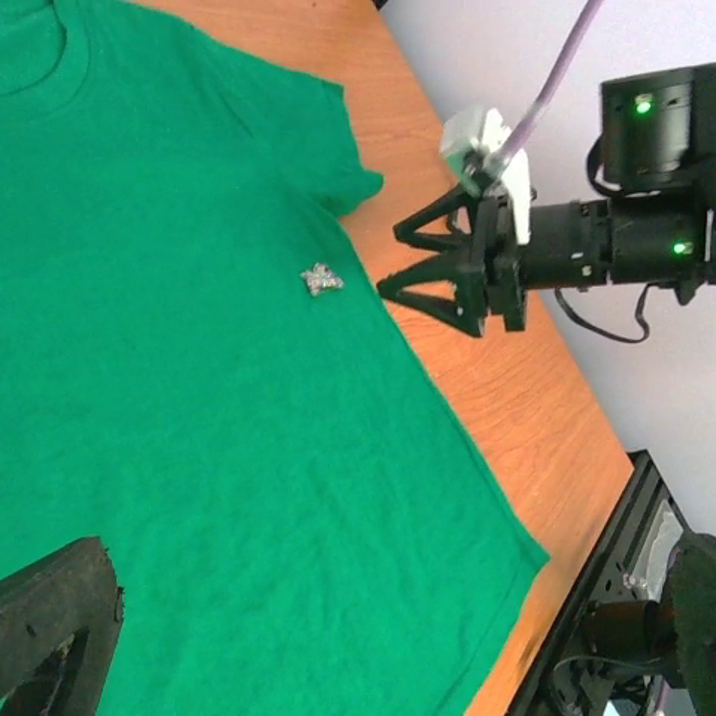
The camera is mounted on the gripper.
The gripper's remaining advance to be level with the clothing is 24.3 cm.
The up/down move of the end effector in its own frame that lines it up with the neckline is 7.0 cm up.
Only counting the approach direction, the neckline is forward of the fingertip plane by 34.7 cm.
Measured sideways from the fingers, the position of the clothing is 15.5 cm left.
